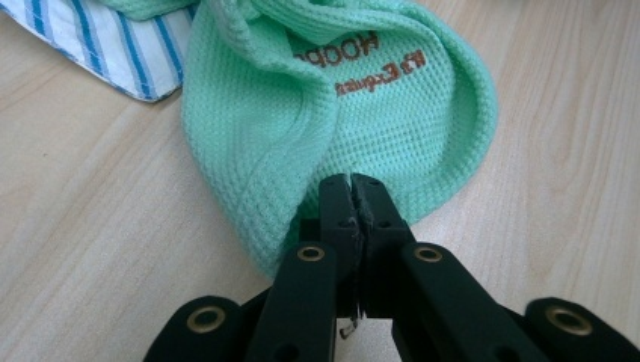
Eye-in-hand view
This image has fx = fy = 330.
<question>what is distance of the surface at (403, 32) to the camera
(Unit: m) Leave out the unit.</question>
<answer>0.111</answer>
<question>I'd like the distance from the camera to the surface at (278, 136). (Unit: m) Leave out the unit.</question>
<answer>0.098</answer>
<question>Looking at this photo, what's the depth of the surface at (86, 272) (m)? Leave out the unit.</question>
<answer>0.100</answer>
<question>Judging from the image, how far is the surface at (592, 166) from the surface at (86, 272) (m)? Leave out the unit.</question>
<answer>0.198</answer>
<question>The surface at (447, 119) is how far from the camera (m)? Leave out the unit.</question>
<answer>0.116</answer>
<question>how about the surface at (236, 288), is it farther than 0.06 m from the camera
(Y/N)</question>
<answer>Y.</answer>
